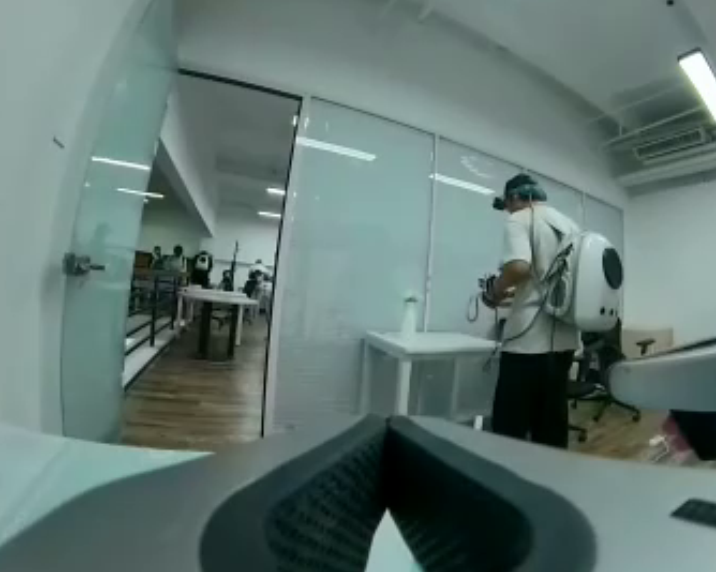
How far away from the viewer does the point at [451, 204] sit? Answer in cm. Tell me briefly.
In this image, the depth of the point at [451, 204] is roughly 244.5 centimetres.

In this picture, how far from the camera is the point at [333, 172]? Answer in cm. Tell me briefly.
From where the picture was taken, the point at [333, 172] is about 209.2 centimetres away.

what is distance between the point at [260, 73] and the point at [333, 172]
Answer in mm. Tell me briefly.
Going straight from the point at [260, 73] to the point at [333, 172] covers 855 millimetres.

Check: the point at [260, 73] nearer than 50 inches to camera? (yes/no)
No.

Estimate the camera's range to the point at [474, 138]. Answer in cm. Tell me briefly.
The range from the camera to the point at [474, 138] is 254.3 centimetres.

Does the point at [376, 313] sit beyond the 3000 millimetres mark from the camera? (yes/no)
No.

